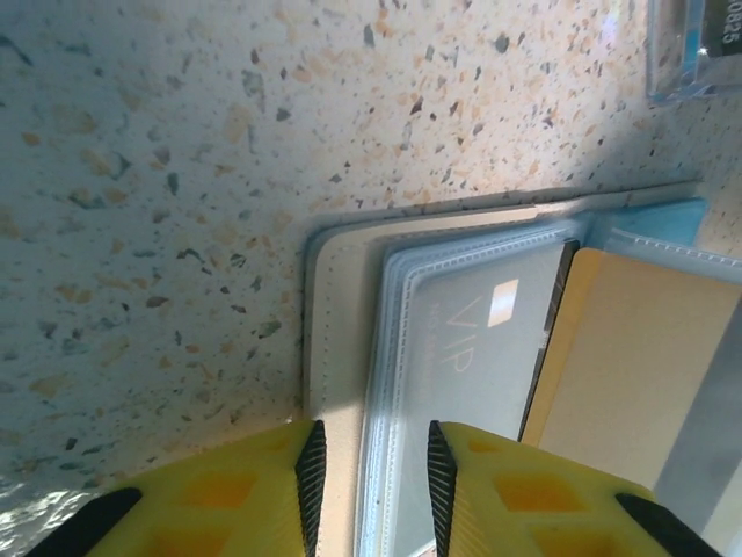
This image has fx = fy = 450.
Which would survive longer if the image were gradually cropped from the left: the thin tan-faced plastic credit card @ (x=638, y=371) or the silvery card marked VIP @ (x=464, y=337)? the thin tan-faced plastic credit card
After the wrist spins the camera half a turn around its viewing axis, where would the silvery card marked VIP @ (x=464, y=337) be relative to the thin tan-faced plastic credit card @ (x=638, y=371): right or left? right
